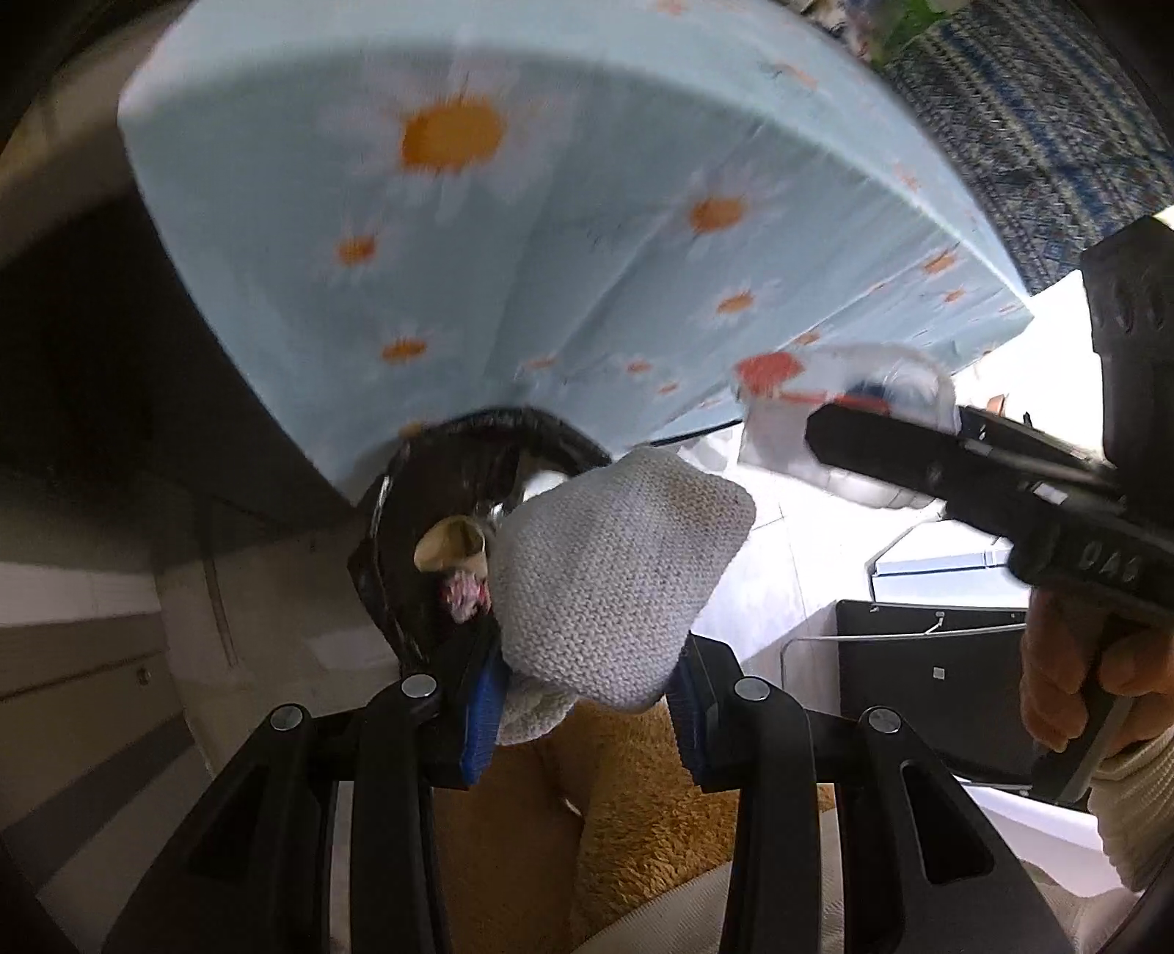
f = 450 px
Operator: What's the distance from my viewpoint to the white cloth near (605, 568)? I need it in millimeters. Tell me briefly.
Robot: From where the picture was taken, the white cloth near (605, 568) is about 88 mm away.
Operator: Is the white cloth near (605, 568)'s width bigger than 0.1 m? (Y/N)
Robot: N
